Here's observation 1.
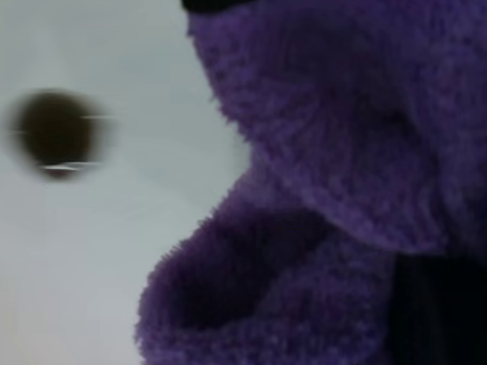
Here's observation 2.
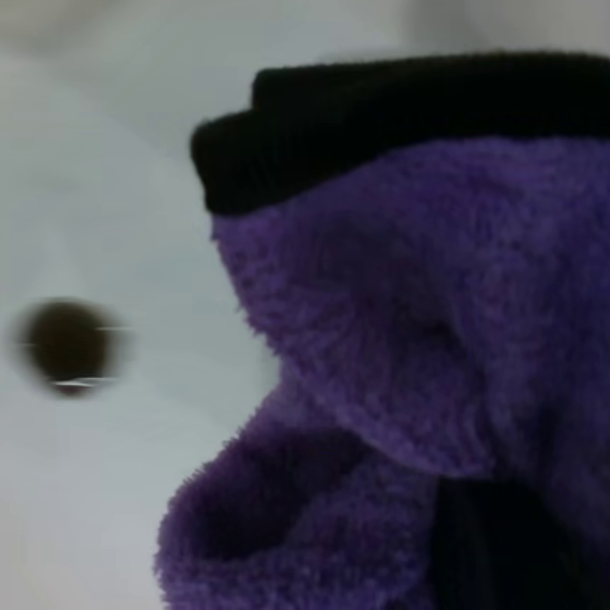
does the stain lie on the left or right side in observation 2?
left
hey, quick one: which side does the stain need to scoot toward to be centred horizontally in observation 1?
right
